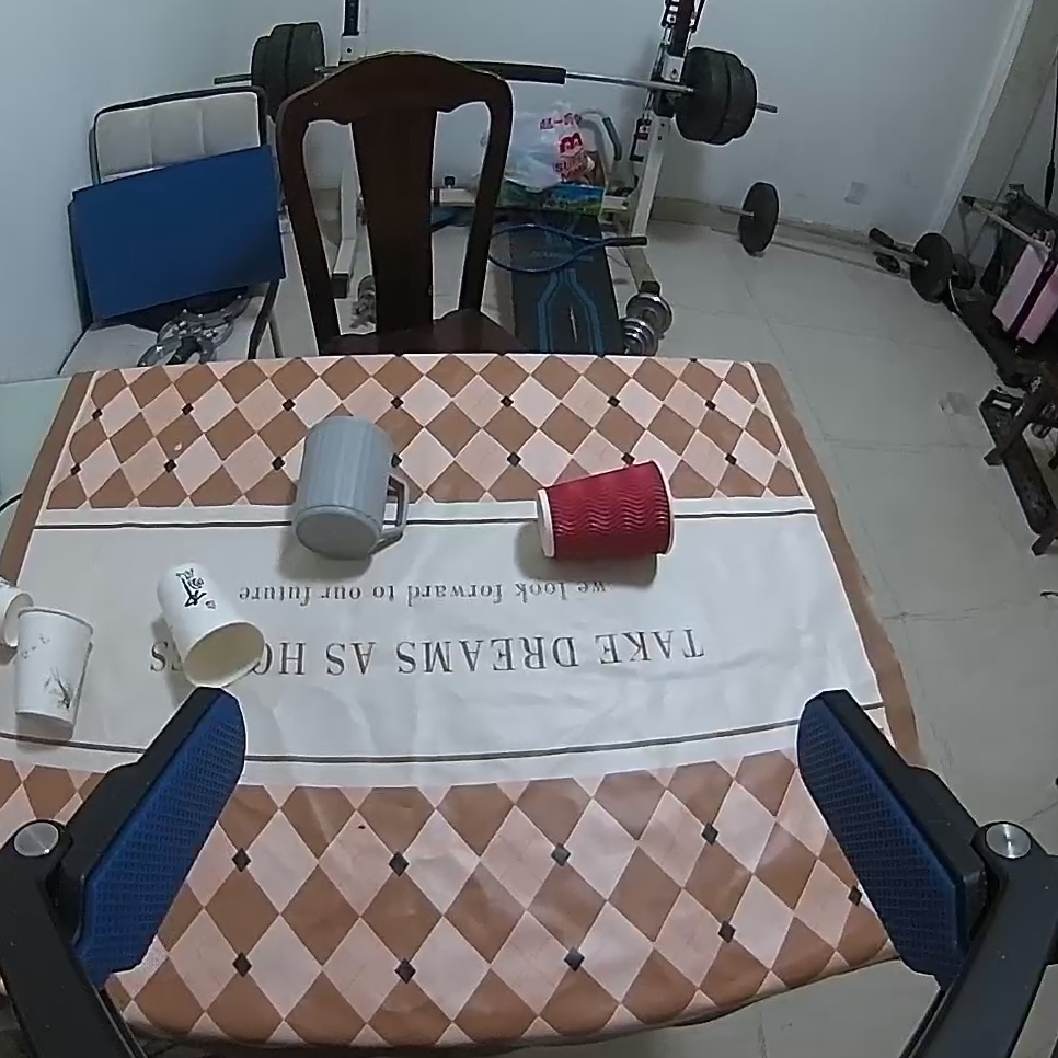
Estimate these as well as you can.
Which object has less sideways clearance from the picture's right border, the grey mug or the red ribbed cup at (606, 512)?
the red ribbed cup
If a tracker's offset is estimated x minus true x (rightward positive), and it put the estimate on the white paper cup at (208, 632) when the truth was the red ribbed cup at (606, 512), is the offset negative or positive?
negative
Compared with the spot now at the image centre, does the white paper cup at (208, 632) slip out of the picture earlier or later when the camera turns right?
earlier
